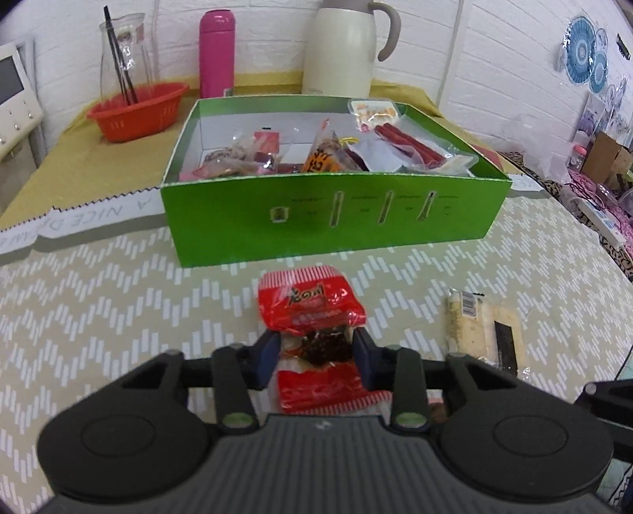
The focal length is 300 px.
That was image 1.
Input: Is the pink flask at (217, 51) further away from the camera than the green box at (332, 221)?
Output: Yes
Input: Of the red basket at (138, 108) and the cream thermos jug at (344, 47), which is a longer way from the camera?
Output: The cream thermos jug
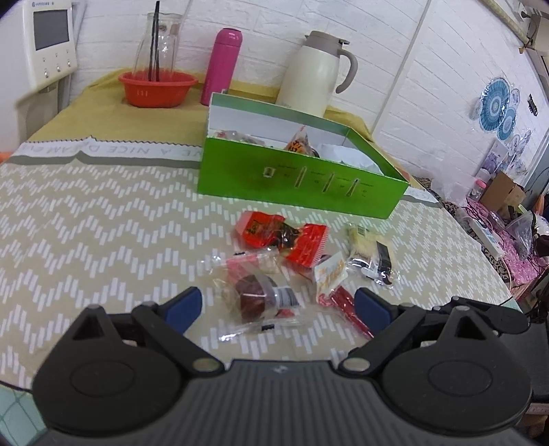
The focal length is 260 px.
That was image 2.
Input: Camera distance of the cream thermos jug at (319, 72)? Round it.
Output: 52 centimeters
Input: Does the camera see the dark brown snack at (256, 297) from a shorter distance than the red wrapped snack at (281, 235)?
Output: Yes
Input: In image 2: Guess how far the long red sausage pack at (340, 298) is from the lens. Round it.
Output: 21 centimeters
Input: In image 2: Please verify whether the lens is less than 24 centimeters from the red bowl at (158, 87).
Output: No
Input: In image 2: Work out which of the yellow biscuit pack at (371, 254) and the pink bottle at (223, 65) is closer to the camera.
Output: The yellow biscuit pack
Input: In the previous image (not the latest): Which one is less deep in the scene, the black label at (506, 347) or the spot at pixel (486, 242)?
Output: The black label at (506, 347)
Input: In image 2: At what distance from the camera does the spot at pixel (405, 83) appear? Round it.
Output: 70 centimeters
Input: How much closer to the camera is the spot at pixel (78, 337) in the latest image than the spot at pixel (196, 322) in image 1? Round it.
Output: 10 centimeters
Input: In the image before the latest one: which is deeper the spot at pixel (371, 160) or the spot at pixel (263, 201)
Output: The spot at pixel (371, 160)
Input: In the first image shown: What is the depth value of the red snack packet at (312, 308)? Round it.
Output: 15 centimeters
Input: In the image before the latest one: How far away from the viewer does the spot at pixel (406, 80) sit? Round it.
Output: 59 centimeters
